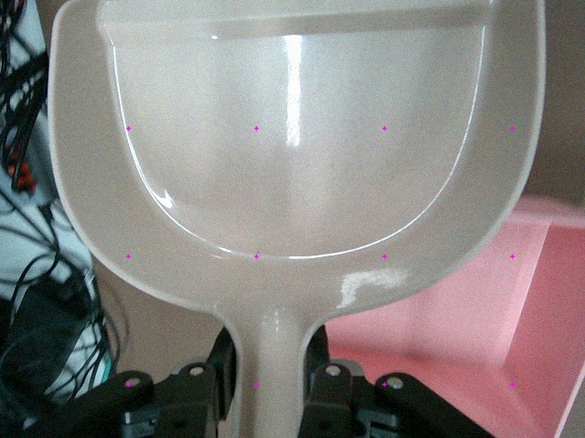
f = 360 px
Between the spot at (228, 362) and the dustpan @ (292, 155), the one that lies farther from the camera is the dustpan @ (292, 155).
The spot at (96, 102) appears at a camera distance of 18.1cm.
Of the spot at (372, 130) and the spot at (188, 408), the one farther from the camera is the spot at (372, 130).
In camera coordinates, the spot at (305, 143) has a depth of 18.9cm.
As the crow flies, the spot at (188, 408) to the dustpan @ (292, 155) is 13.2cm.
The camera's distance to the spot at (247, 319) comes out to 14.6cm.
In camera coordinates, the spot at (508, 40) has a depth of 17.0cm.
